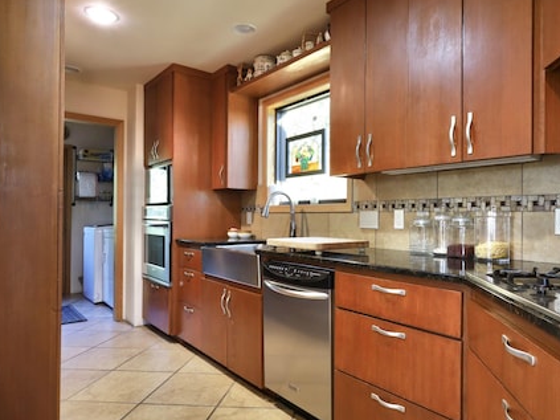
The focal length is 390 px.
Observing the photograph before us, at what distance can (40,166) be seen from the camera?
1.96 m

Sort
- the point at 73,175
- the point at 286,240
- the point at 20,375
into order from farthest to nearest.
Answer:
the point at 73,175 > the point at 286,240 > the point at 20,375

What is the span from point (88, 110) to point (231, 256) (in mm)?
2468

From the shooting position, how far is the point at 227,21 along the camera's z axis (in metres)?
2.66

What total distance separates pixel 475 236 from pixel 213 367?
2035mm

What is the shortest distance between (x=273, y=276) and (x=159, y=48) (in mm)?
2091

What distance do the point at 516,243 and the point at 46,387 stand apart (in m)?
2.28

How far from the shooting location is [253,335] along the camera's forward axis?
7.78ft

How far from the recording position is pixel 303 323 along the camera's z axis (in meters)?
1.94

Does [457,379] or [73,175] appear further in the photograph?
[73,175]

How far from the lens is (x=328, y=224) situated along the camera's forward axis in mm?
2770

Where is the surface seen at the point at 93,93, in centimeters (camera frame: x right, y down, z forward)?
(-179, -114, 411)

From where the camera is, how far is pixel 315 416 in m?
1.90

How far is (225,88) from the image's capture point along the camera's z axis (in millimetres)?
3450

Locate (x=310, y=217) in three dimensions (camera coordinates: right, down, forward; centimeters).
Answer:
(24, 6, 295)

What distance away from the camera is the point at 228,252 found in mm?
2631

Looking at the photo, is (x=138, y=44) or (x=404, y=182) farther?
(x=138, y=44)

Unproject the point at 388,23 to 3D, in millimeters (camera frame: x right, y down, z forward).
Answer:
(555, -945, 1929)

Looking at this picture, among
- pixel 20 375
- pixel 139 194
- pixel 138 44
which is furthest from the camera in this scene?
pixel 139 194

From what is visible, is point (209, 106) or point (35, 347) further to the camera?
point (209, 106)

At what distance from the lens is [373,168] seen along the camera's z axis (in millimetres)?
2006

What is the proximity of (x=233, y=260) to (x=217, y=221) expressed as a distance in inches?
47.4

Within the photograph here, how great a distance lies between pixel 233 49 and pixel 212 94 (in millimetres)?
618
